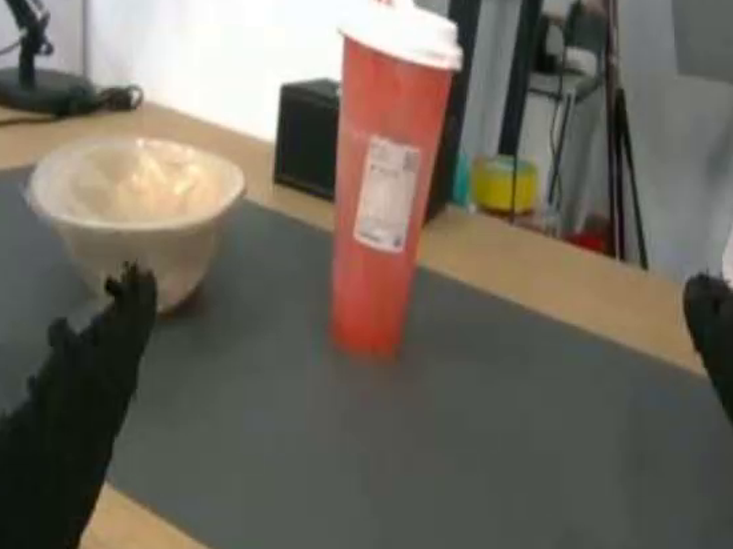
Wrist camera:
Does the white label measure less than 0.92 inches from side to side? no
How wide should I open the fingers to get around the tall red cup? No need to be exact. Somewhere near 3 inches.
Roughly how far is the white label located at (x=385, y=201) from the tall red cup located at (x=403, y=55) in the actual scene? No need to be exact. About 3 inches.
Which is the more faraway one, the bowl or the white label? The bowl is farther.
